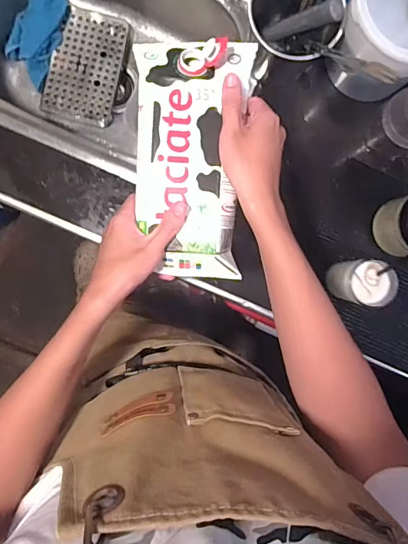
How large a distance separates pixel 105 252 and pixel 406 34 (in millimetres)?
487

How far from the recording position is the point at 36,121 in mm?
734

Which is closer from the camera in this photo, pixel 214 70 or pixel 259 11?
pixel 214 70

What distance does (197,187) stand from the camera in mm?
479

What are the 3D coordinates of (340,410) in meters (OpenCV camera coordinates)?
(0.135, 0.136, 0.428)

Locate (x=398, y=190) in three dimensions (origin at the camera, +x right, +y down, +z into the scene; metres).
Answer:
(0.328, -0.138, 0.730)

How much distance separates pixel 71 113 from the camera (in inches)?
34.26

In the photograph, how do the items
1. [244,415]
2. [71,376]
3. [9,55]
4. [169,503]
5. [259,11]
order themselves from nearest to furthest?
[169,503]
[244,415]
[71,376]
[259,11]
[9,55]

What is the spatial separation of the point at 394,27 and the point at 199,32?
40.0cm

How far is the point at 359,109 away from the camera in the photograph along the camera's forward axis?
0.74m

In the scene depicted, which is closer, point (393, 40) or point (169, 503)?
point (169, 503)

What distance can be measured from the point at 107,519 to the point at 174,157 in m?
0.35

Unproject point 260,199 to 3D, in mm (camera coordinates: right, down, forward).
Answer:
(58, -75, 442)

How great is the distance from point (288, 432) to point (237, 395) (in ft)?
0.22

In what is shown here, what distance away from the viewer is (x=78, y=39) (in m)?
0.86

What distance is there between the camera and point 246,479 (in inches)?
11.64

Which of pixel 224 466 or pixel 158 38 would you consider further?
pixel 158 38

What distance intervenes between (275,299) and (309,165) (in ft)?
1.14

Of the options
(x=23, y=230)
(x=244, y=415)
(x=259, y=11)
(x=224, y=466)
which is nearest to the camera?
(x=224, y=466)

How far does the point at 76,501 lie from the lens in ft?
0.90

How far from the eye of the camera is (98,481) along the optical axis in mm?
291

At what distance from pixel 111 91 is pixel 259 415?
73.3 cm

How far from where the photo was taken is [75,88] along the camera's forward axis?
2.839 feet
